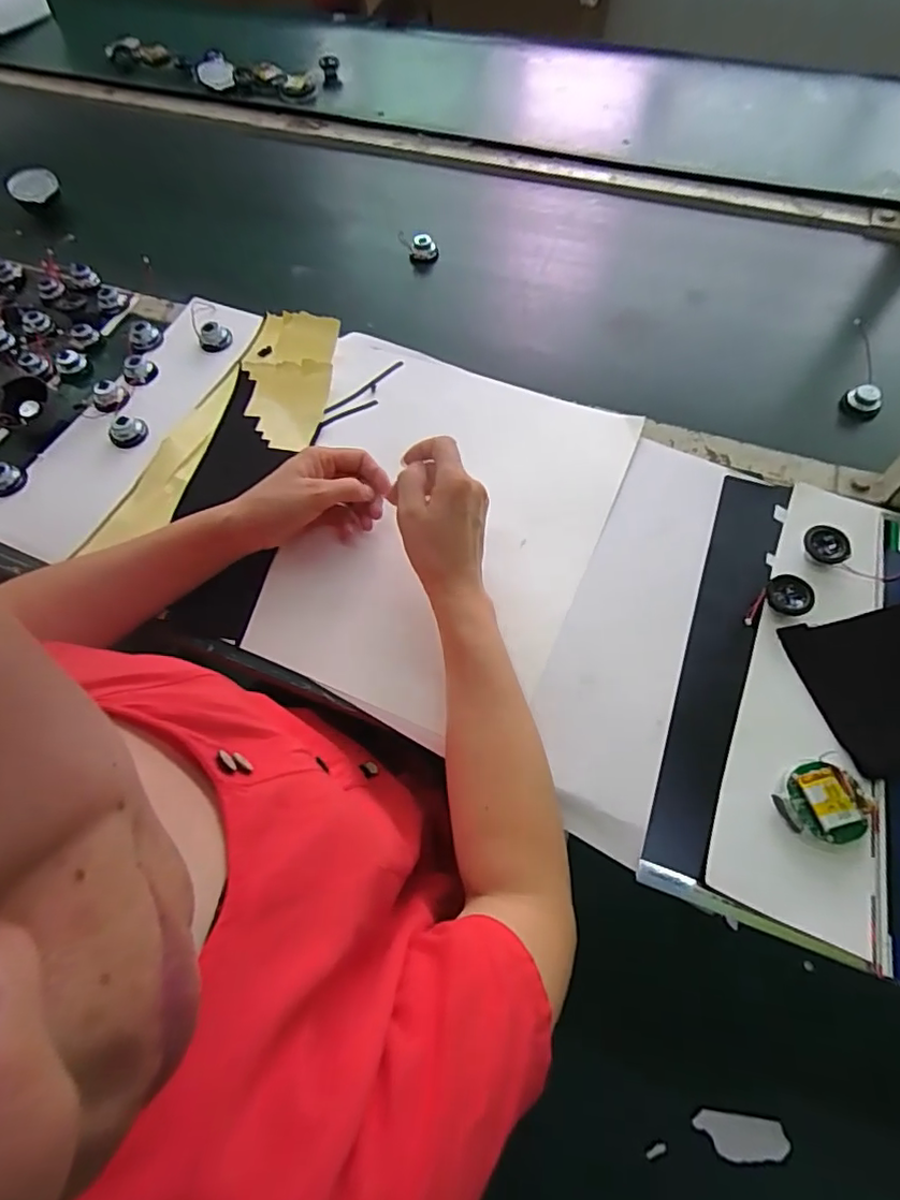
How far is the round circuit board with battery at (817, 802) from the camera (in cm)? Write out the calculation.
Opposite edges: (791, 771), (859, 839)
Real size ≈ 6.6 cm
Apparent size = √((859 - 791)² + (839 - 771)²) = 96 px
Focal length ≈ 600 px
Depth = focal length × real size / apparent size = 600 × 6.6 / 96 = 41.2 cm
